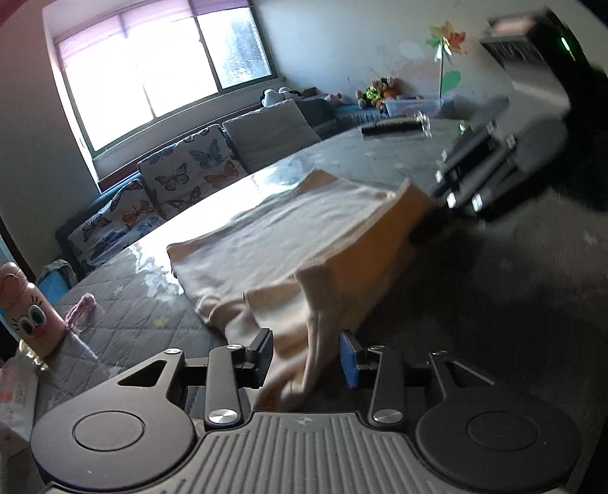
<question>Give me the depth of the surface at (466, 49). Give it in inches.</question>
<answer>42.0 inches</answer>
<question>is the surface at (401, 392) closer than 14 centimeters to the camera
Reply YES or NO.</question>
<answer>YES</answer>
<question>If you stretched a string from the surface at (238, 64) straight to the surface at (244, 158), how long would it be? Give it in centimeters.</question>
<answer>151.8 centimeters</answer>
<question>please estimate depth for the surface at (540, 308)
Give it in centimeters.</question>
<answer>15.9 centimeters</answer>
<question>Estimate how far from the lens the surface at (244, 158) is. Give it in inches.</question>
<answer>71.4 inches</answer>
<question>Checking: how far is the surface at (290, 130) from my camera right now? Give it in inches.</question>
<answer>74.4 inches</answer>
